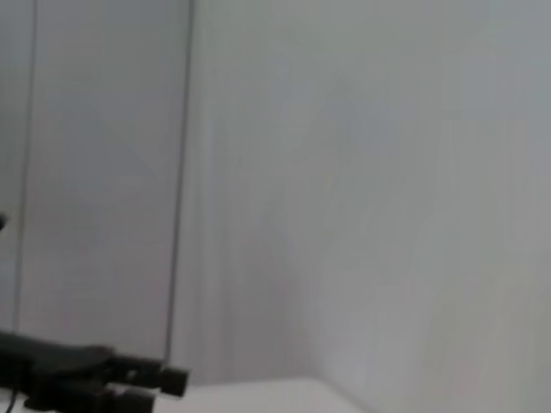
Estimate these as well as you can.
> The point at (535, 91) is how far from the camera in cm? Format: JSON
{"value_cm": 48.2}
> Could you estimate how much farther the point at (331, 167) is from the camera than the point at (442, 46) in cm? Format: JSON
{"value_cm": 12.9}
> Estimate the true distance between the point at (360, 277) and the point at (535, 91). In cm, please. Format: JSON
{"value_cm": 28.9}
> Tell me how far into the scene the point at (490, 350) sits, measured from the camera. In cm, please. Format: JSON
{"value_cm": 50.5}
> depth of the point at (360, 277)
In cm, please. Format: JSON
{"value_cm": 64.9}
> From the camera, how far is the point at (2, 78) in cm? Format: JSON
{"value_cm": 81.0}
